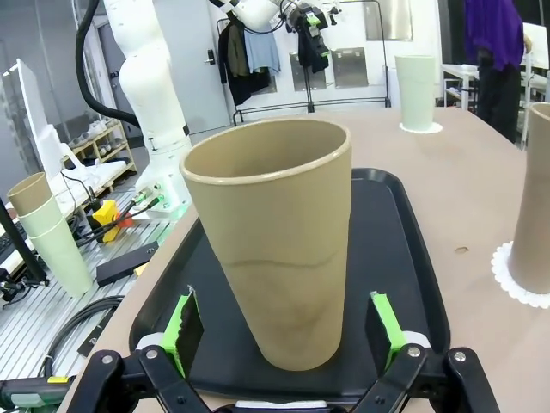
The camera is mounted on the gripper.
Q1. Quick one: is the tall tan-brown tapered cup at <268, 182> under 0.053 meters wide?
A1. no

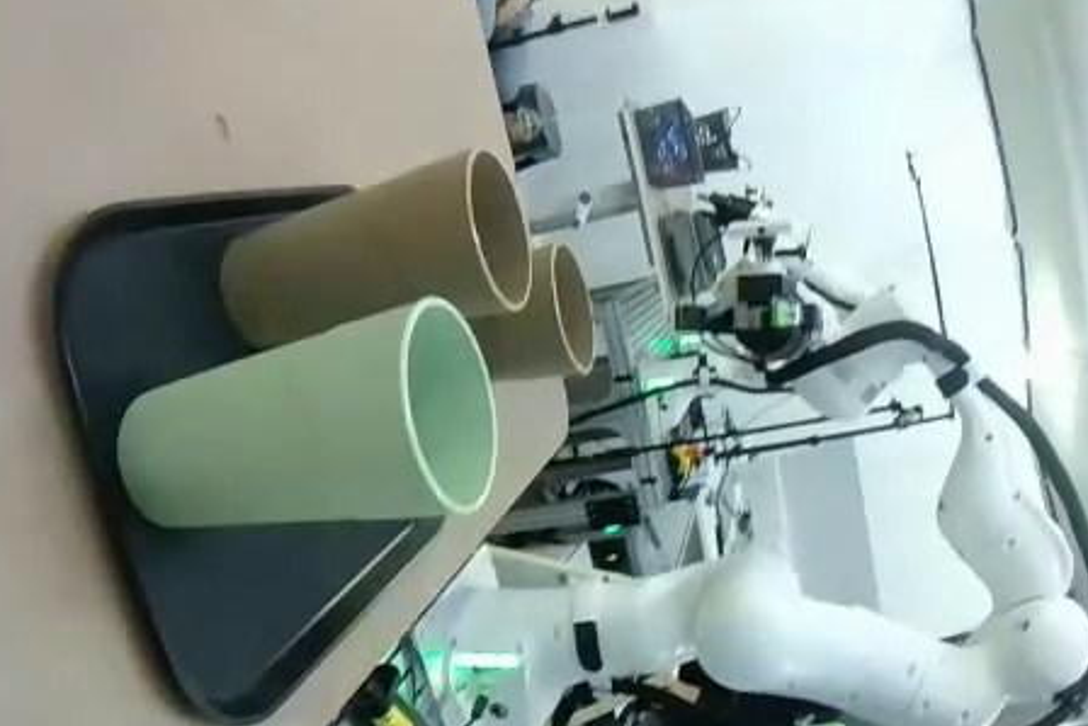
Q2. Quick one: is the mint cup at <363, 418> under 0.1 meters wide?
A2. yes

